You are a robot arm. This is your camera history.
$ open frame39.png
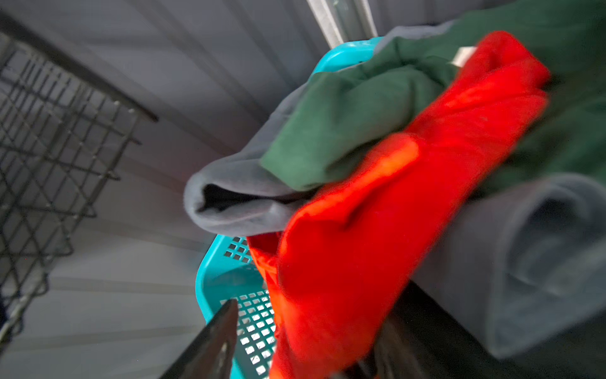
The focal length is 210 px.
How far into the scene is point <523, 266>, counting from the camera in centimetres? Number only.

7.2

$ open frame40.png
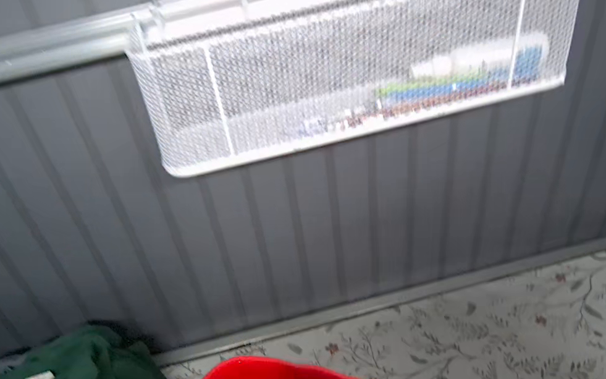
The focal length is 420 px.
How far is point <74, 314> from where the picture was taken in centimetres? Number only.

60.0

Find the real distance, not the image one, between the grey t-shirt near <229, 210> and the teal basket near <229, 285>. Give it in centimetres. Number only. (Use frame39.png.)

19.6

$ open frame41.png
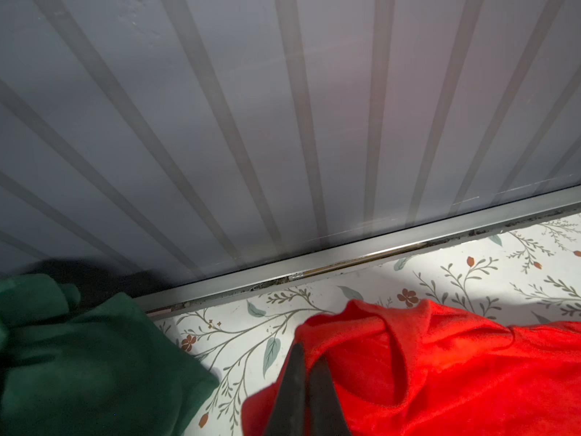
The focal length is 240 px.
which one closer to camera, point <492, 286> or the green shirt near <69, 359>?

green shirt near <69, 359>

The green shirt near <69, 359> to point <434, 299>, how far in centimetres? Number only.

31.0

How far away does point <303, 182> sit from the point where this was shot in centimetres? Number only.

23.5

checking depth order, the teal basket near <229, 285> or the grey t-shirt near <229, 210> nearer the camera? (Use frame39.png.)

grey t-shirt

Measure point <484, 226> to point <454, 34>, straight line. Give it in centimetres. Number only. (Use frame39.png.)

16.7

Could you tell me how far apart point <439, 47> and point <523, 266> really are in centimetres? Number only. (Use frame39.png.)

15.9

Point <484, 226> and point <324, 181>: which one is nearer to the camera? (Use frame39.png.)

point <484, 226>

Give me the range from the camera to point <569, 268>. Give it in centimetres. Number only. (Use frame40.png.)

68.4

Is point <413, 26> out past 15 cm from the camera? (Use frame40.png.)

Yes.

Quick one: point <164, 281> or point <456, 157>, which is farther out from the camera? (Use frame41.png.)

point <164, 281>

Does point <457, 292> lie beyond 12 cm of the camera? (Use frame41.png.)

Yes.

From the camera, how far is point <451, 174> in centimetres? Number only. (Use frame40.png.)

61.7

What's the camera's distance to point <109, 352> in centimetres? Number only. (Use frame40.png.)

51.9

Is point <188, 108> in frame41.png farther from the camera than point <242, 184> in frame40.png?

No.

